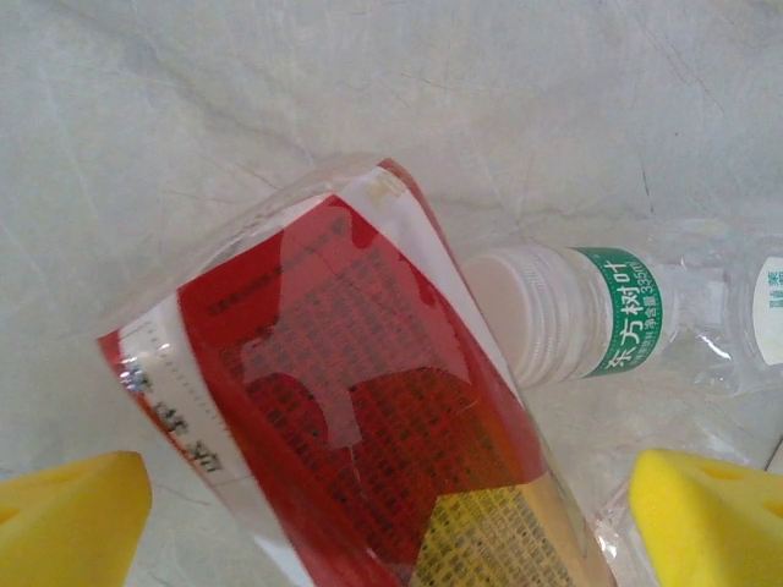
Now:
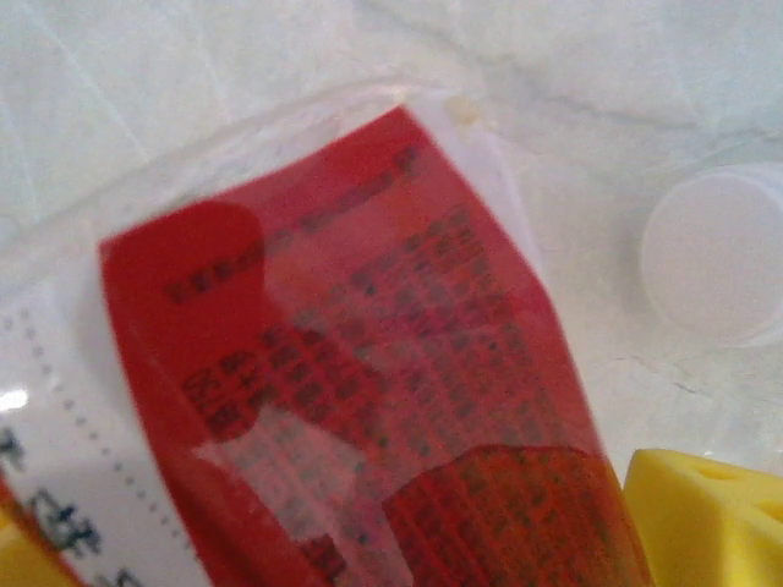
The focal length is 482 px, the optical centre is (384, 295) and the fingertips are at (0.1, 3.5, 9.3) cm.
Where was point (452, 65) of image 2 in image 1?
[289, 160]
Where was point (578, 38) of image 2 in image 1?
[399, 138]
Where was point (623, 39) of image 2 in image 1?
[437, 139]
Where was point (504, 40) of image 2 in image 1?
[335, 141]
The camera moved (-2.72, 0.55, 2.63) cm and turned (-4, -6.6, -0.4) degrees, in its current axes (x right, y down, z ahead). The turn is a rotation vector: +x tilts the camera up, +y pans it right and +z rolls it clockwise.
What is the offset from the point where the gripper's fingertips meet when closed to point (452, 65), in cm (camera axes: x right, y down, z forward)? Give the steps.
In image 1: (289, 160)
Lens distortion: small
With the camera's turn undone = (289, 160) rotated by (4, 6.6, 0.4) degrees = (345, 125)
Shift in x = 345 − 452 = -107 px
Pixels from centre = 345 − 384 = -39 px
Depth = (focal length × move right − pixels from centre × move ahead) ÷ shift = (482 × (-2.72) − (-39) × 2.63) ÷ (-107) = (-1311.04 − (-102.57)) ÷ (-107) = -1208.47 ÷ (-107) = 11.3 cm
Right of the camera = (x − centre x) × depth ÷ focal length = (452 − 384) × 11.3 ÷ 482 = 1.6 cm
Down from the camera = (y − centre y) × depth ÷ focal length = (65 − 295) × 11.3 ÷ 482 = -5.4 cm
Offset = (right, down, depth) − fingertips = (1.6, -5.4, 11.3) − (0.1, 3.5, 9.3) = (1.5, -8.9, 2.0) cm
Between the fingers? no
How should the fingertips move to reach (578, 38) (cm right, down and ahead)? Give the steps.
In image 1: (399, 138)
Lens distortion: small
With the camera's turn undone = (399, 138) rotated by (4, 6.6, 0.4) degrees = (457, 98)
Shift in x = 457 − 578 = -121 px
Pixels from centre = 457 − 384 = 73 px
Depth = (focal length × move right − pixels from centre × move ahead) ÷ shift = (482 × (-2.72) − 73 × 2.63) ÷ (-121) = (-1311.04 − 191.99) ÷ (-121) = -1503.03 ÷ (-121) = 12.4 cm
Right of the camera = (x − centre x) × depth ÷ focal length = (578 − 384) × 12.4 ÷ 482 = 5.0 cm
Down from the camera = (y − centre y) × depth ÷ focal length = (38 − 295) × 12.4 ÷ 482 = -6.6 cm
Offset = (right, down, depth) − fingertips = (5.0, -6.6, 12.4) − (0.1, 3.5, 9.3) = (4.9, -10.1, 3.1) cm
Between the fingers? no
